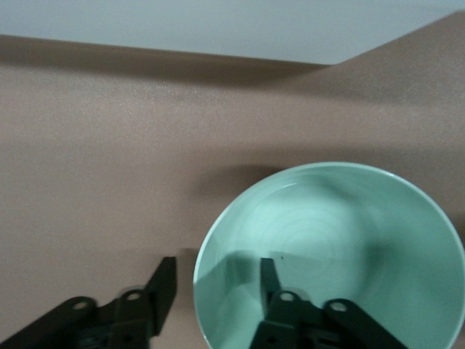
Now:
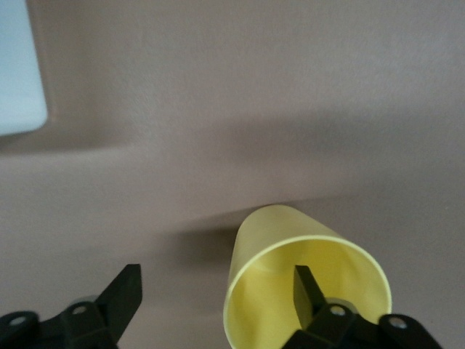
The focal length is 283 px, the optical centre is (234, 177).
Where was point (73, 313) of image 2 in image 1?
on the gripper
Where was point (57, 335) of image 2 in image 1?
on the gripper
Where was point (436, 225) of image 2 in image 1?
out of view
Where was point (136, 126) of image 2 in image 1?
[454, 86]
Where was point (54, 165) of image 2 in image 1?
[338, 115]
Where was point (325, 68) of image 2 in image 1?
out of view
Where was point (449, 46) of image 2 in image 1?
out of view
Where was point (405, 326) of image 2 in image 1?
on the gripper
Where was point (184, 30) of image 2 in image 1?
out of view
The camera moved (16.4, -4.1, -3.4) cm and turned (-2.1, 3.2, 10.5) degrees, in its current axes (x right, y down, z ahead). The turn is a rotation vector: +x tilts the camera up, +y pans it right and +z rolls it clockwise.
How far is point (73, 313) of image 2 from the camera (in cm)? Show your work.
Match in image 1: it moves with the camera, so can't triangulate
Depth by eye ≈ 10.5 cm
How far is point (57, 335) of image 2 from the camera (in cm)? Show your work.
Match in image 1: it moves with the camera, so can't triangulate
Depth by eye ≈ 10.1 cm
